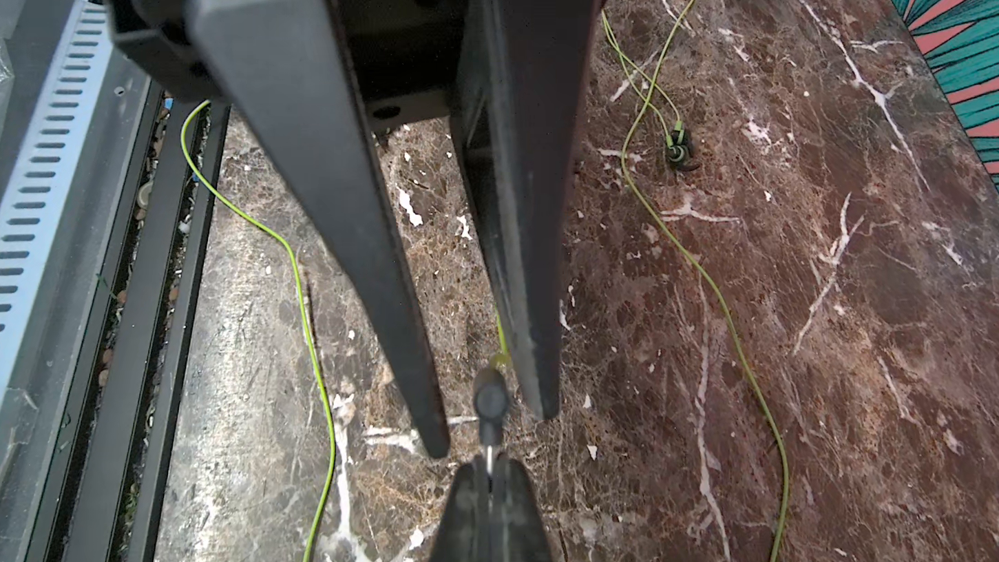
Query: how far should the hand go to the side and up or down to be in front of the earphone plug at 489,398
(Unit: inches) Answer in a sentence.
Result: The alignment correction needed for the earphone plug at 489,398 in the gripper frame is 0.0in right and 0.8in up.
